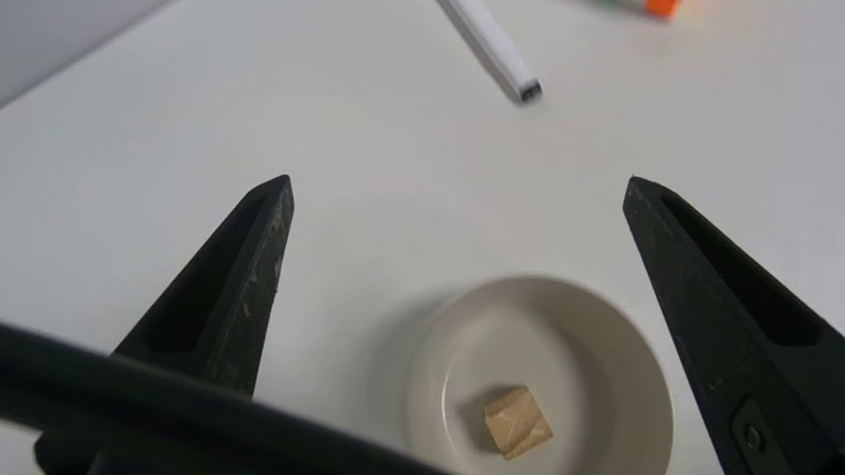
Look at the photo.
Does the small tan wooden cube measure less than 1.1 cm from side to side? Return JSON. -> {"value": false}
